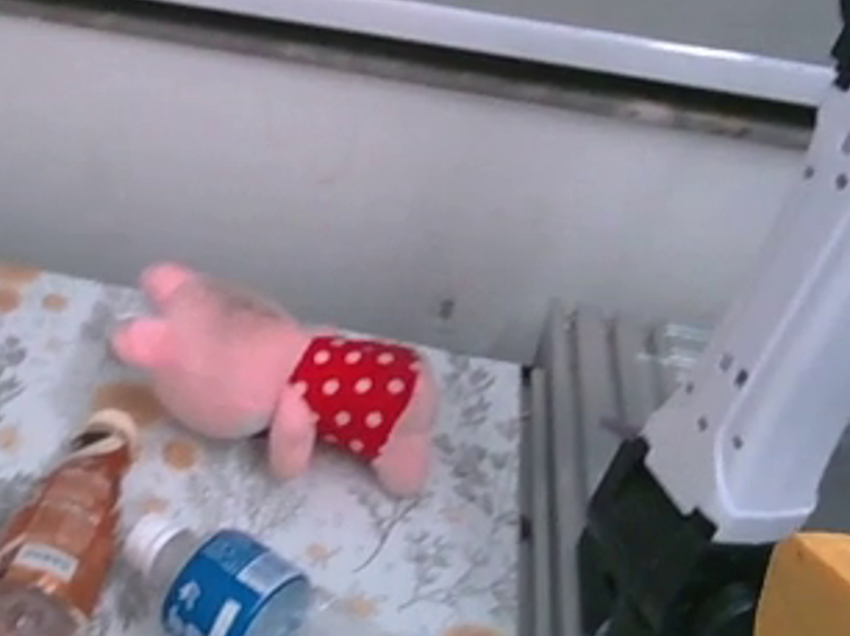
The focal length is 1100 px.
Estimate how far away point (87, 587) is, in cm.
52.2
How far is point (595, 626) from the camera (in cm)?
58.1
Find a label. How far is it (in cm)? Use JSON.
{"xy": [237, 590], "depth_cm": 51.4}
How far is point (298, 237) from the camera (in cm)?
93.0
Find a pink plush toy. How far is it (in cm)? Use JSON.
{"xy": [231, 362], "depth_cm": 64.7}
